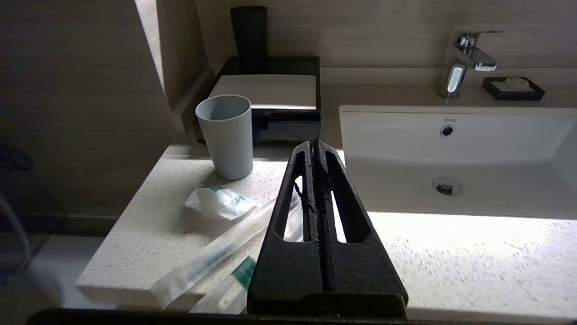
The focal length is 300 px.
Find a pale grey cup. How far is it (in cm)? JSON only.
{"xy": [223, 111], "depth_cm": 44.0}
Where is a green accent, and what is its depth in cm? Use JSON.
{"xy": [243, 271], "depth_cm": 32.6}
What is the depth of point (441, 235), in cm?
36.2
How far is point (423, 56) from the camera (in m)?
0.677
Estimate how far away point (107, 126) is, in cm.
55.2
